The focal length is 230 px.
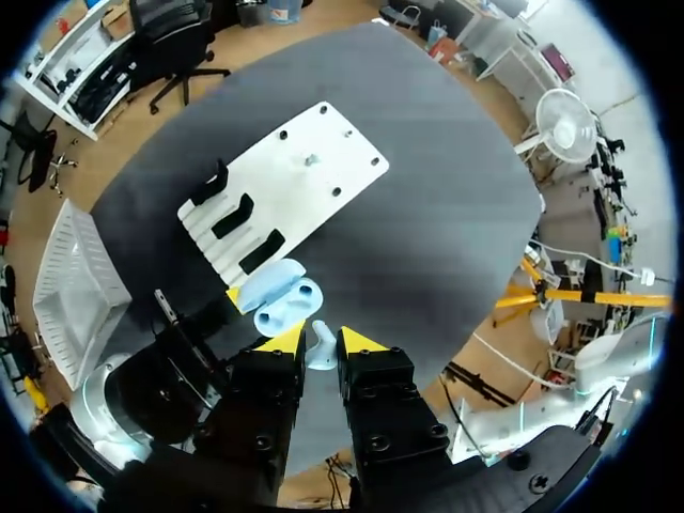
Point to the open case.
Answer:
[279, 302]

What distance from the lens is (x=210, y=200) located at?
28.9 cm

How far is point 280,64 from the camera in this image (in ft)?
1.060

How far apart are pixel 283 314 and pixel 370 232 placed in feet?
0.696

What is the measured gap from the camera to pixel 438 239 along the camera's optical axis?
338 mm

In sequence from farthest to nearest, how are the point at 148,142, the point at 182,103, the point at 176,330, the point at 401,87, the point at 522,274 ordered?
the point at 522,274
the point at 182,103
the point at 401,87
the point at 148,142
the point at 176,330

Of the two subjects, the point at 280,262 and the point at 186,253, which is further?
the point at 186,253

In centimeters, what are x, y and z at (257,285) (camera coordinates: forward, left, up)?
(13.3, 4.4, -2.3)

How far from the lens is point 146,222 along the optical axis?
10.98 inches

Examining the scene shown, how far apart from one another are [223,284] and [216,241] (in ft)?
0.205

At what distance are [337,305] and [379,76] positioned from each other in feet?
1.427

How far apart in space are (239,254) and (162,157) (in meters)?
0.233

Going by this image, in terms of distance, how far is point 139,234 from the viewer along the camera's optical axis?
276 millimetres

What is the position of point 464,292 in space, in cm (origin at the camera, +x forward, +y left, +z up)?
(34.1, -23.6, -7.6)

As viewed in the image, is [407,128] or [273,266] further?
[407,128]

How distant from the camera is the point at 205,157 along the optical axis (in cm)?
29.8

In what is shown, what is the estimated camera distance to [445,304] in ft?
1.096

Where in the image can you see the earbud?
(322, 348)

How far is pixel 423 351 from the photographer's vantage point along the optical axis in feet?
1.066
